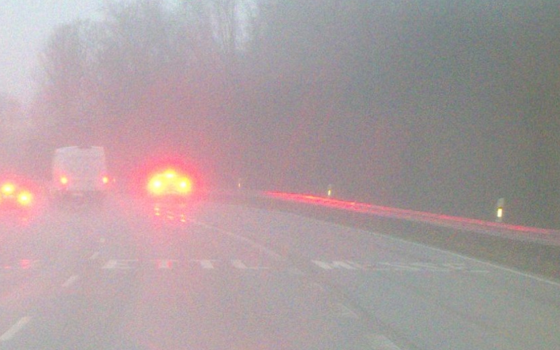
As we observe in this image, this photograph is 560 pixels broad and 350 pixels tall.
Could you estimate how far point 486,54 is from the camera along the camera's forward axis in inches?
1739

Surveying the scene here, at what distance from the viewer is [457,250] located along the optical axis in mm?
44145

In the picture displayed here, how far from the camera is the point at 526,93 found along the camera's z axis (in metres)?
44.1

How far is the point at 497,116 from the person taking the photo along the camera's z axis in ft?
145

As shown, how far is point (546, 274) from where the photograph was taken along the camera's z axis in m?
44.0

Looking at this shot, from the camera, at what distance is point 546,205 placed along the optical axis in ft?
145

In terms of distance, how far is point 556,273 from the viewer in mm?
43939

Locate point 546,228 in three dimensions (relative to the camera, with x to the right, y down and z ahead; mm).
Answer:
(5058, 1007, 44054)

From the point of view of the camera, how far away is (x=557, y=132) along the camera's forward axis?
43917mm

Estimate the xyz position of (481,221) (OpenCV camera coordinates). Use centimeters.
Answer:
(385, 89, 4409)

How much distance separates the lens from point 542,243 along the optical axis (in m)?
44.2

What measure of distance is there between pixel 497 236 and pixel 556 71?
3315mm

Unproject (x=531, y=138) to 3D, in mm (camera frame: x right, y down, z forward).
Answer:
(4782, -692, 44152)
